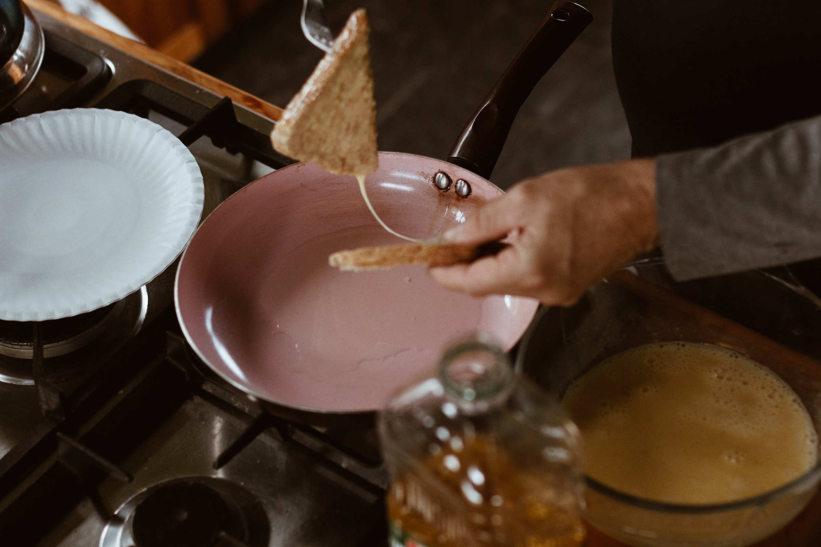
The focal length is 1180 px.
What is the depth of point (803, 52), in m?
0.886
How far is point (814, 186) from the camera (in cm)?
69.4
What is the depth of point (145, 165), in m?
0.923
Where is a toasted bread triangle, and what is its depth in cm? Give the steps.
Pixel: (335, 109)
Edges: (320, 165), (361, 9)
Apparent span = sqrt((361 - 320)^2 + (165 - 9)^2) = 161 px
Actual span: about 10.3 cm
Distance from the camera = focal length * actual span / apparent span = 1180 * 10.3 / 161 = 75.5 cm
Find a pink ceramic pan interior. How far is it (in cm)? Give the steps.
Pixel: (321, 305)
Edges: (178, 307), (533, 300)
Apparent span = sqrt((533 - 178)^2 + (307 - 300)^2) = 355 px
Actual span: about 26.5 cm
Distance from the camera = focal length * actual span / apparent span = 1180 * 26.5 / 355 = 88.1 cm
